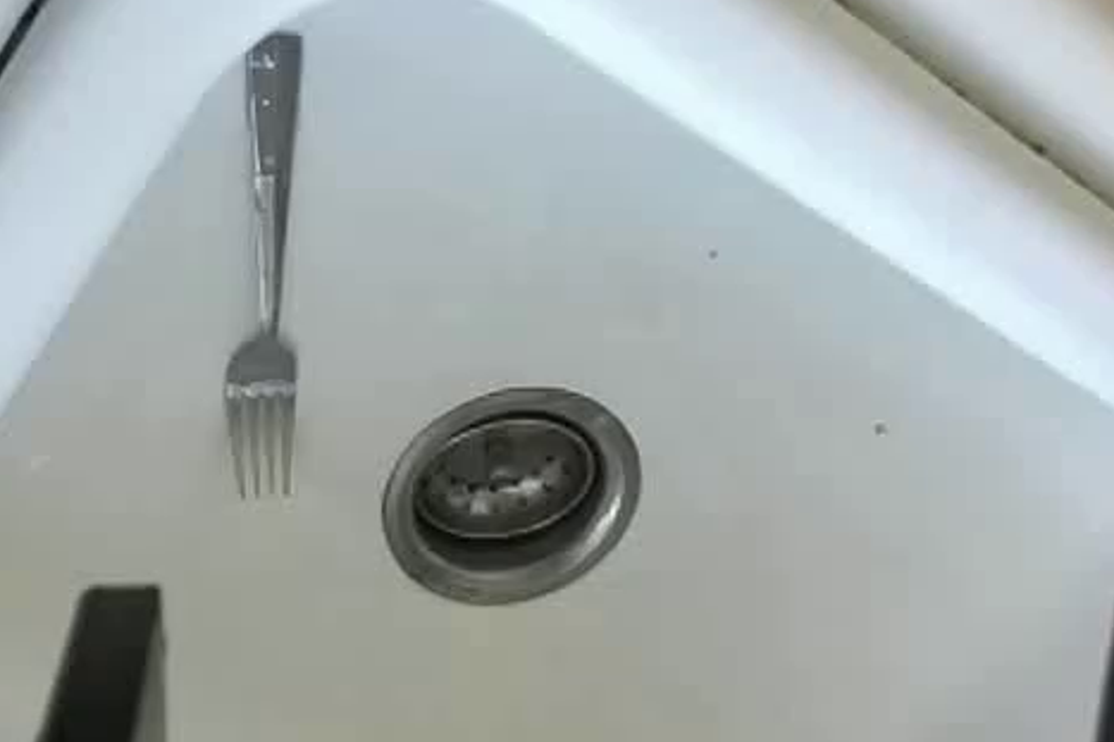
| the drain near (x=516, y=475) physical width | 11 cm |
